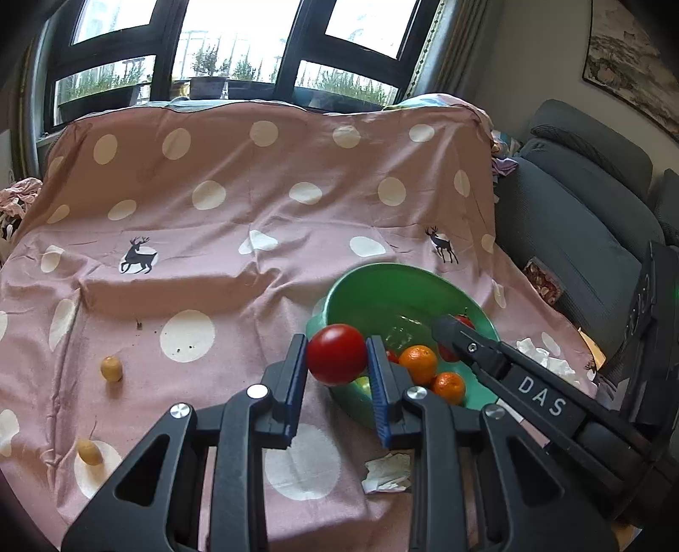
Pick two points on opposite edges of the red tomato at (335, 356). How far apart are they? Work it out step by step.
Physical size ≈ 2.8 cm
Opposite edges: (331, 324), (340, 384)
Size in pixels = sqrt((340 - 331)^2 + (384 - 324)^2) = 61 px
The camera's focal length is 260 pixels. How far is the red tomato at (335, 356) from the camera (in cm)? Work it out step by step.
Distance = focal length * physical size / size in pixels = 260 * 2.8 / 61 = 11.9 cm
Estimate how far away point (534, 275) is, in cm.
52.4
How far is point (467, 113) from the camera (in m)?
0.550
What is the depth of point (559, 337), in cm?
45.3
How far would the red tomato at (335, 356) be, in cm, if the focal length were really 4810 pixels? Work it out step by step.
Distance = focal length * physical size / size in pixels = 4810 * 2.8 / 61 = 220.8 cm
